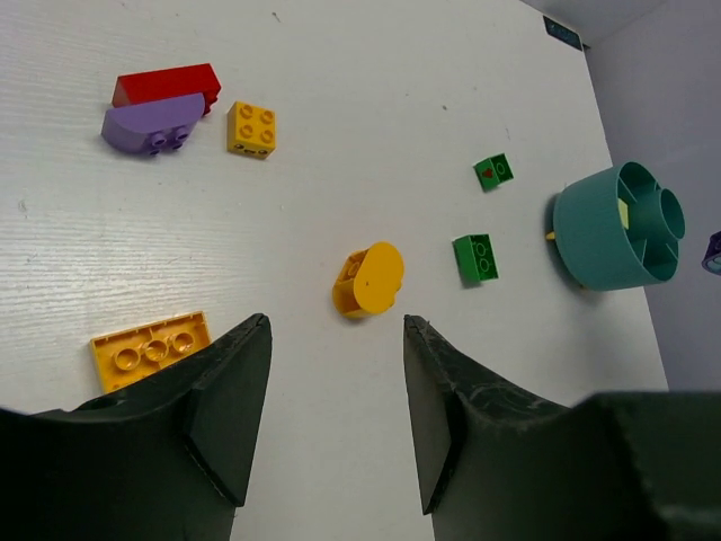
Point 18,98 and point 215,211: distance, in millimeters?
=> 131 millimeters.
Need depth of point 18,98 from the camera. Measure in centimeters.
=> 26.3 centimeters.
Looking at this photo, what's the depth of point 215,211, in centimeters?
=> 31.9 centimeters.
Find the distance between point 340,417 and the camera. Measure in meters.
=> 0.343 meters.
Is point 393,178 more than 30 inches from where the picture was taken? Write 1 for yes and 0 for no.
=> 0
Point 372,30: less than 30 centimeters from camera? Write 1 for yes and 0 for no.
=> 0
